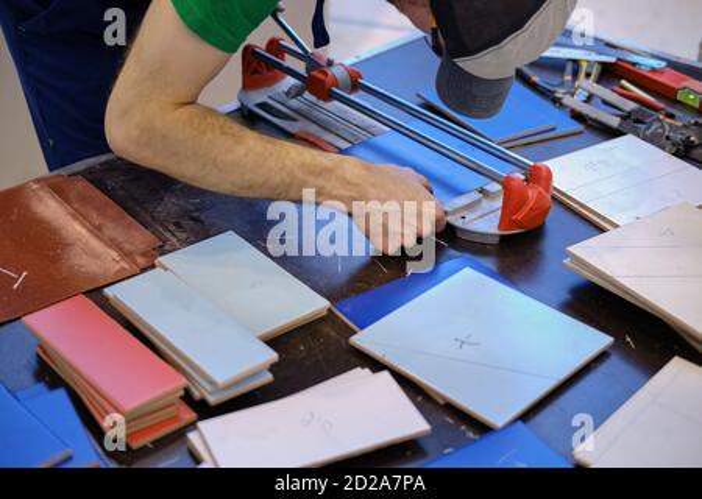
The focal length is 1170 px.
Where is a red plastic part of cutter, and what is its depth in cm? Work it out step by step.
Position in the image: (526, 200)
Edges: (509, 231), (546, 166)
Apparent size = √((546 − 509)² + (231 − 166)²) = 75 px
Physical size ≈ 8.8 cm
Depth = focal length × physical size ÷ apparent size = 1170 × 8.8 ÷ 75 = 137.3 cm
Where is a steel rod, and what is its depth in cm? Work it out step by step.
Position in the image: (431, 117)
Edges: (281, 46), (531, 164)
Apparent size = √((531 − 281)² + (164 − 46)²) = 276 px
Physical size ≈ 34.6 cm
Depth = focal length × physical size ÷ apparent size = 1170 × 34.6 ÷ 276 = 146.7 cm
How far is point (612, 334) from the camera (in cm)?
125.3
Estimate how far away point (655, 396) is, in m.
1.162
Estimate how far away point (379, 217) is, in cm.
133.5
